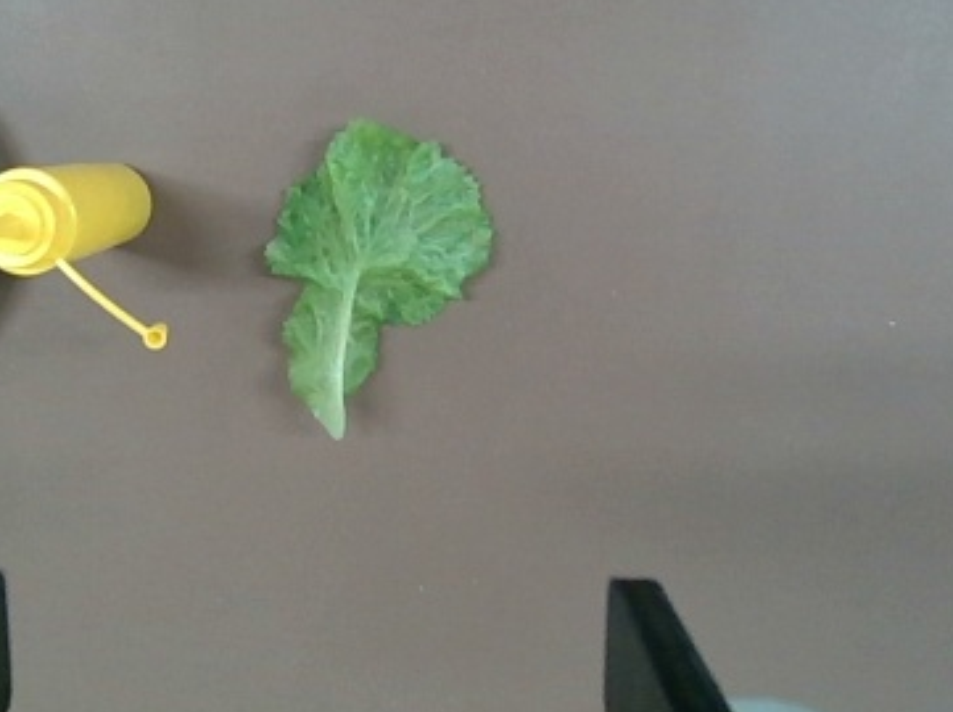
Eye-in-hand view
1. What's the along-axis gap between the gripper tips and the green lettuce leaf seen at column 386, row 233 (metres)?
About 0.412 m, forward only.
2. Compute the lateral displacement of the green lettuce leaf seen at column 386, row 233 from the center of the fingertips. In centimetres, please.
Best guess: 1.6 cm to the right.
